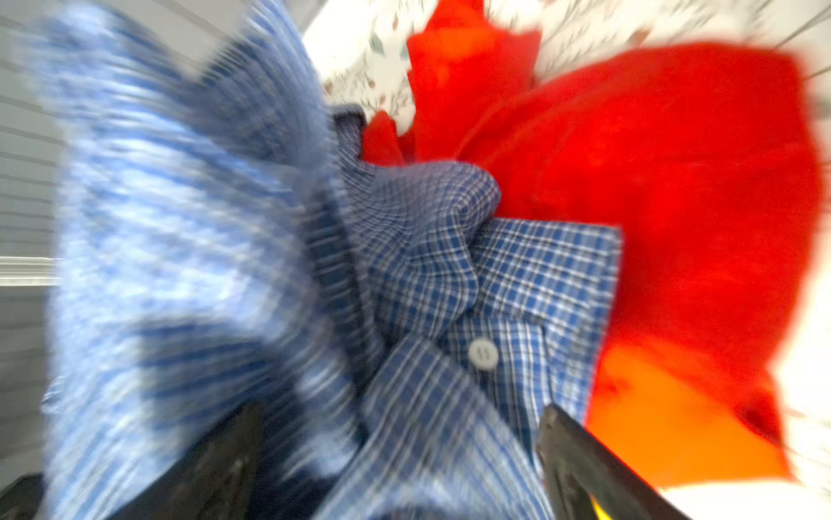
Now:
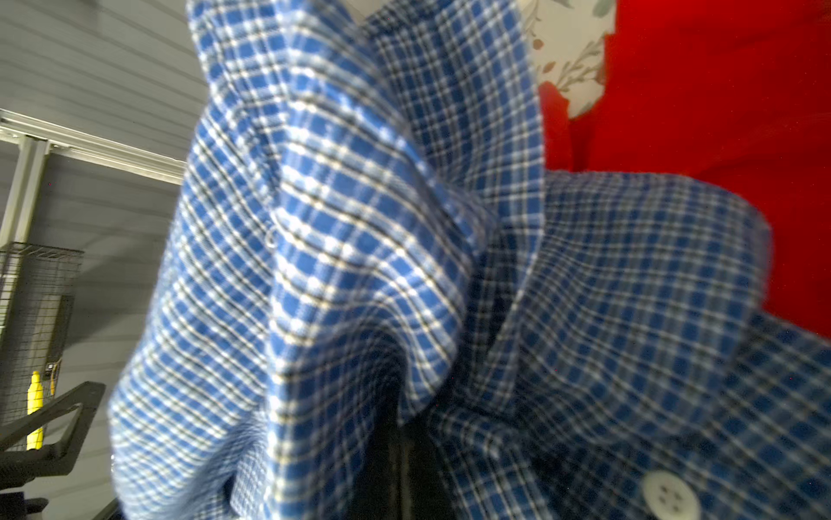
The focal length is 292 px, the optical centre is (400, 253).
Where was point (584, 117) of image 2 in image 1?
[409, 132]
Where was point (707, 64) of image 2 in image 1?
[462, 81]
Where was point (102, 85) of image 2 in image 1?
out of view
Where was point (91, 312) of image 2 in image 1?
out of view
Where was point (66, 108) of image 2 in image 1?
out of view
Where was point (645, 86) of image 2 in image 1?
[435, 101]
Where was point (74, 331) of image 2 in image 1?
out of view
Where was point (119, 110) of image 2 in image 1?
out of view
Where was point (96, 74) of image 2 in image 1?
out of view
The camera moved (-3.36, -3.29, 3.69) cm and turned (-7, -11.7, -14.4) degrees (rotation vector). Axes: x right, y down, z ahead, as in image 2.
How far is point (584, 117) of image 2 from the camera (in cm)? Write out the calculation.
In image 1: (409, 132)
Lens distortion: small
With the camera's turn undone = (409, 132) rotated by (7, 11.7, 14.4) degrees = (510, 97)
Disparity in x = 510 - 584 = -74 px
Pixels from centre = 510 - 400 = 110 px
Depth = (focal length · move right - pixels from centre · move ahead) / disparity = (292 · (-3.36) - 110 · 3.69) / (-74) = (-981.12 - 405.9) / (-74) = -1387.02 / (-74) = 18.7 cm
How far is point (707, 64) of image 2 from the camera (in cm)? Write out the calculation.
In image 1: (462, 81)
Lens distortion: small, but non-square pixels can throw off triangulation
Depth ≈ 13.9 cm
